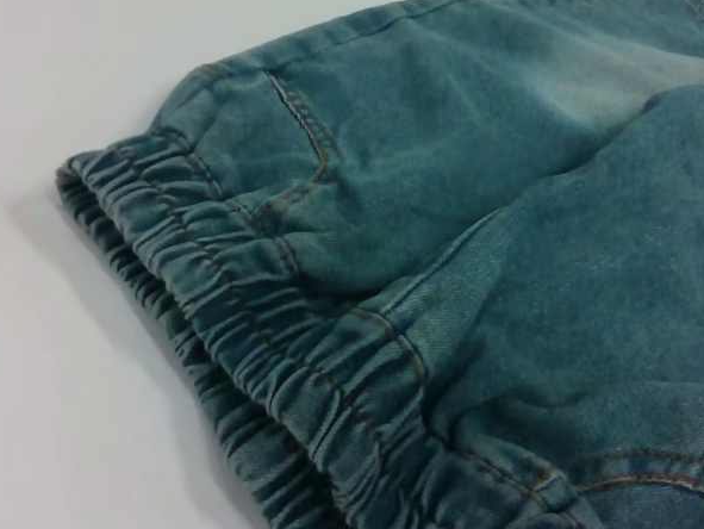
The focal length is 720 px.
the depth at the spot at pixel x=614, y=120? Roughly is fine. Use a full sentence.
The camera is separated from the spot at pixel x=614, y=120 by 393 millimeters.
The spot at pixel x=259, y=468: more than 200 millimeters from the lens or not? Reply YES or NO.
YES
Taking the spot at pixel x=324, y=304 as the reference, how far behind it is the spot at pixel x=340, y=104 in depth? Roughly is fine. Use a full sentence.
The depth gap between the spot at pixel x=324, y=304 and the farther spot at pixel x=340, y=104 is 64 millimeters.
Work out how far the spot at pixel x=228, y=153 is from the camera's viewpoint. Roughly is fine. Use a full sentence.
From the viewpoint of this photo, the spot at pixel x=228, y=153 is 320 millimeters away.
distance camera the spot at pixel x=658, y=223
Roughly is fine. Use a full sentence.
The spot at pixel x=658, y=223 appears at a camera distance of 323 millimeters.
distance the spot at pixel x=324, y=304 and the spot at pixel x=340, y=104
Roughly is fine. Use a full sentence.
The Euclidean distance from the spot at pixel x=324, y=304 to the spot at pixel x=340, y=104 measures 115 millimeters.
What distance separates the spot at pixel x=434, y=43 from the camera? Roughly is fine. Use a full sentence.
The estimated depth of the spot at pixel x=434, y=43 from the camera is 406 millimeters.
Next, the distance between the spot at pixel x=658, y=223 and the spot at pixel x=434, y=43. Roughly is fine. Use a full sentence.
The spot at pixel x=658, y=223 and the spot at pixel x=434, y=43 are 160 millimeters apart.
